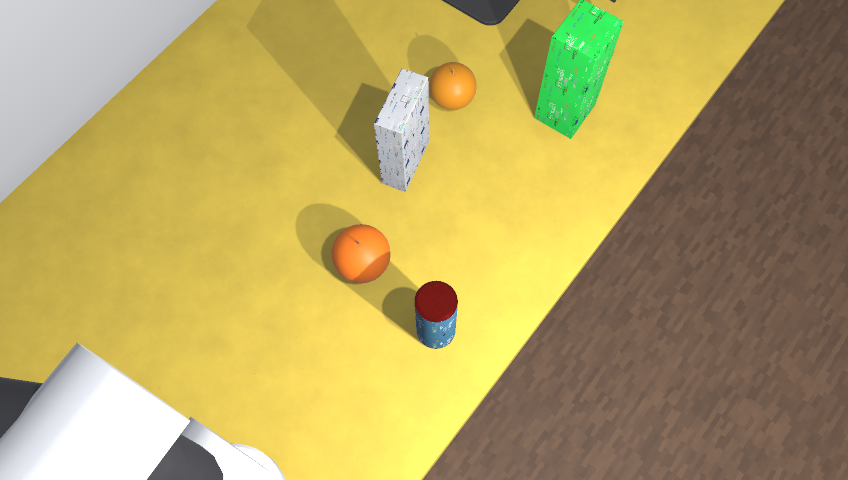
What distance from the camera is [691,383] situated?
1.730m

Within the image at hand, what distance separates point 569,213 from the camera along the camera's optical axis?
118.0 cm

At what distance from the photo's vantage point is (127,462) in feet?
1.951

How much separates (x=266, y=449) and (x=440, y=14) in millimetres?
721

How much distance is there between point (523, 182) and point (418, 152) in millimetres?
161

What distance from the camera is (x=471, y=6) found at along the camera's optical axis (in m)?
1.308

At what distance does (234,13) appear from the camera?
4.332 feet

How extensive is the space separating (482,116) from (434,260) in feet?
0.803

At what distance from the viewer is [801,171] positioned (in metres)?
1.915

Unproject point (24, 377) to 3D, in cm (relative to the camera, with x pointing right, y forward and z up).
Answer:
(-53.7, 109.9, -18.5)

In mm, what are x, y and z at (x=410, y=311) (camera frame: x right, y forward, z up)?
(-19, 1128, -98)

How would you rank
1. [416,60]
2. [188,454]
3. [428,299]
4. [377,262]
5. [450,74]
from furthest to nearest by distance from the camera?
[416,60] → [450,74] → [377,262] → [428,299] → [188,454]

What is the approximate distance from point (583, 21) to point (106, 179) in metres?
0.719

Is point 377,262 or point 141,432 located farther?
point 377,262

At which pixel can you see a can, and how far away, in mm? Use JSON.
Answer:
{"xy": [436, 314], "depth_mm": 986}

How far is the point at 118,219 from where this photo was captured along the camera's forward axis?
1.185m

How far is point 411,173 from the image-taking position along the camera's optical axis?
3.893 feet

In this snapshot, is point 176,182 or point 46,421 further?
point 176,182
